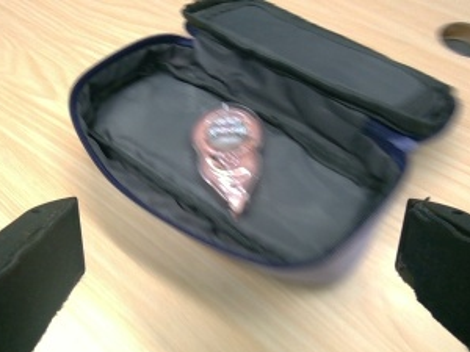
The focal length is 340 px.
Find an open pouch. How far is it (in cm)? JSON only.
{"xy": [309, 191], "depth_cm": 22.8}
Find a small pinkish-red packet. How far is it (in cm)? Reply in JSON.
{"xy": [227, 154], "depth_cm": 23.0}
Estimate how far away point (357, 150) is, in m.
0.23
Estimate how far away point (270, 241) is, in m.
0.21
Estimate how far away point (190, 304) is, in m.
0.20
